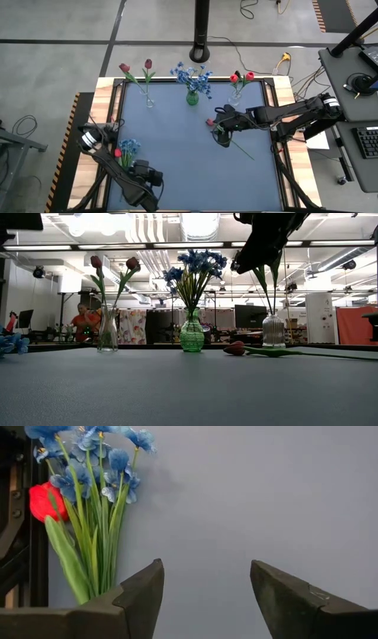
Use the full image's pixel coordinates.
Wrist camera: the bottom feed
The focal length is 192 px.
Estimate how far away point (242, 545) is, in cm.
17.7
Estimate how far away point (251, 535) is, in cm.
17.7
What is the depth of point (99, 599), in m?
0.063
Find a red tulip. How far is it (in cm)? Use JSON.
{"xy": [45, 501], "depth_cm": 18.3}
